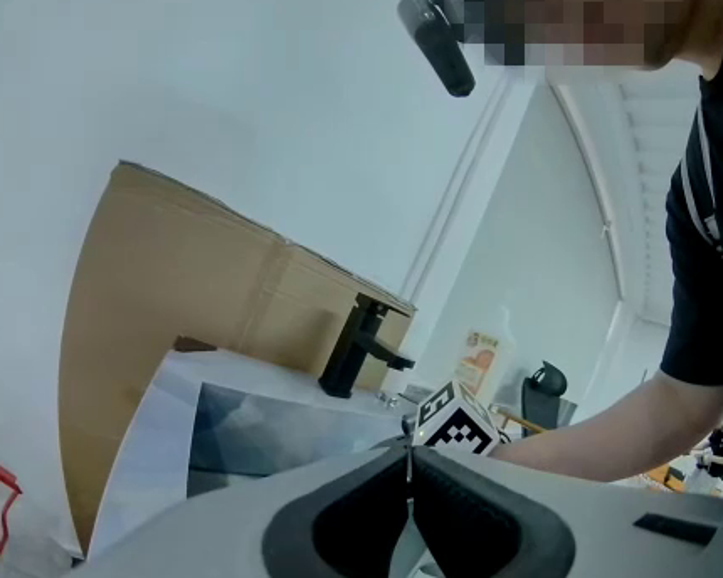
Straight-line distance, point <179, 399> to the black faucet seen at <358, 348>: 25.3 cm.
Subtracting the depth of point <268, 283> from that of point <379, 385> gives 11.3 cm.
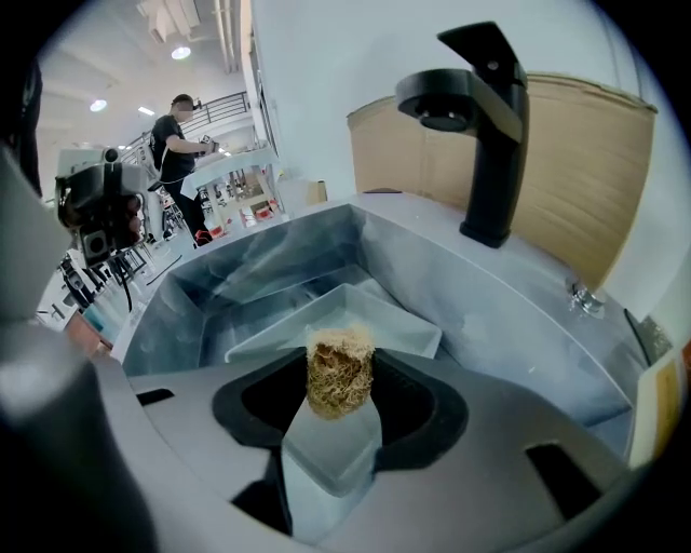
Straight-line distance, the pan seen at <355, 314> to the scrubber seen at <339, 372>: 17.2 cm.
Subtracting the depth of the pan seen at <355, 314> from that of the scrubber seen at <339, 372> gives -17.0 cm.
